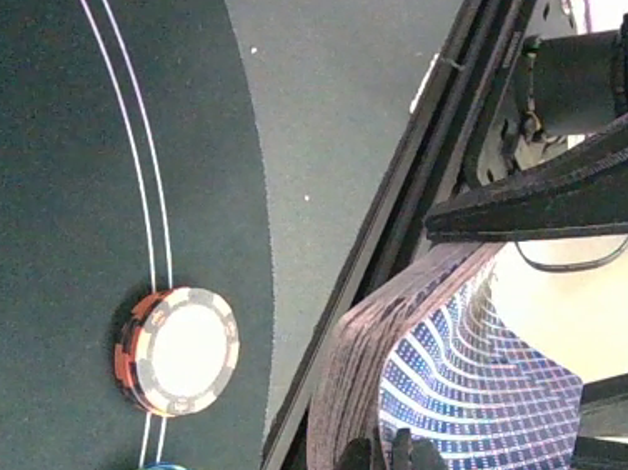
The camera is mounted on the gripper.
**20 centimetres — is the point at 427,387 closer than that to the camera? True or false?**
True.

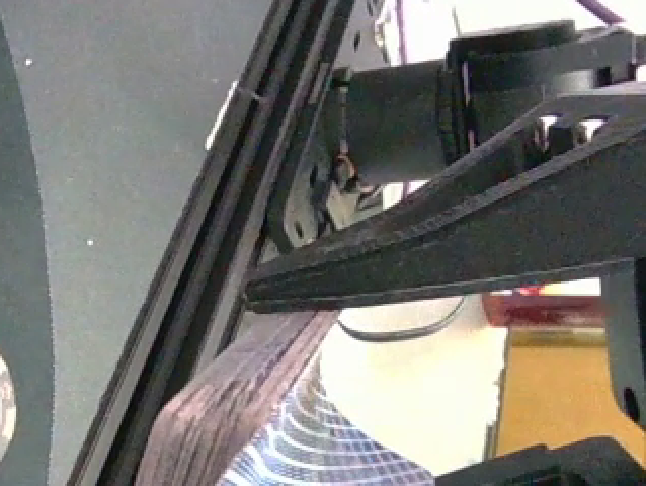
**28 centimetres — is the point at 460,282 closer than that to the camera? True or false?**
True.

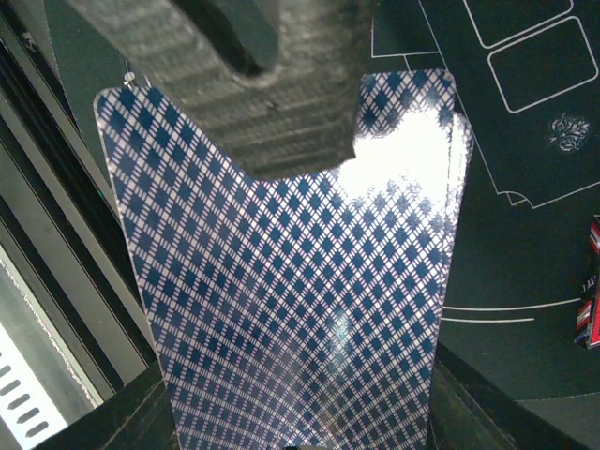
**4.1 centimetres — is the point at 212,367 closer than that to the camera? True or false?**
False.

